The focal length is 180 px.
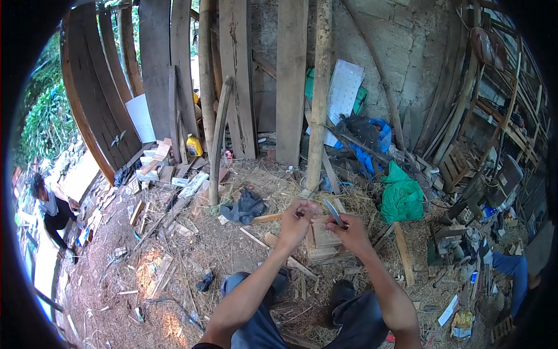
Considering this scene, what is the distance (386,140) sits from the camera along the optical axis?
119.8 cm

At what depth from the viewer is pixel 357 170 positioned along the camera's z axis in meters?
1.118

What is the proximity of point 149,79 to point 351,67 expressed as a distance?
5.521 ft

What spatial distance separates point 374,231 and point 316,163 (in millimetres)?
512

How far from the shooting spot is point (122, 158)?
118.7 centimetres

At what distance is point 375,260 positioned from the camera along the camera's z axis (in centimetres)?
30.8

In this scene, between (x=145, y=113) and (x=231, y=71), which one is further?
(x=145, y=113)

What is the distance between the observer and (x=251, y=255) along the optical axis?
0.859m

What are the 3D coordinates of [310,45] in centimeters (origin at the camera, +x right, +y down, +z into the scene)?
(18.2, -99.7, 105.4)

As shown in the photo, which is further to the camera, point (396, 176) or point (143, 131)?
point (143, 131)

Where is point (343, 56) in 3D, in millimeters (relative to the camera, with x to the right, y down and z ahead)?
(431, -923, 1065)

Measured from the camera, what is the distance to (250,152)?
1.292m

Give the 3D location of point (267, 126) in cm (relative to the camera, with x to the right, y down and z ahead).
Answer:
(-15.0, -42.2, 139.4)

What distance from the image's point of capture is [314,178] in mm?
1036

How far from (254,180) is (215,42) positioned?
1151 mm

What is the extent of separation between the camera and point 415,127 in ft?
4.133

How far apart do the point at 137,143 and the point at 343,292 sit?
2.154m

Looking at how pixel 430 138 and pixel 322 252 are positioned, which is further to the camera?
pixel 430 138

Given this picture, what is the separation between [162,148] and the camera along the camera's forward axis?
3.772 feet

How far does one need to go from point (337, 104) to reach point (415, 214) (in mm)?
926

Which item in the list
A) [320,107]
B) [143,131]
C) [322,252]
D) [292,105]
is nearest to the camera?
[322,252]

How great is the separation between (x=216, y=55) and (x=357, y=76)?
3.574ft

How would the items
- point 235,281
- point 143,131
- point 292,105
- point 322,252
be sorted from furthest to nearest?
1. point 143,131
2. point 292,105
3. point 322,252
4. point 235,281
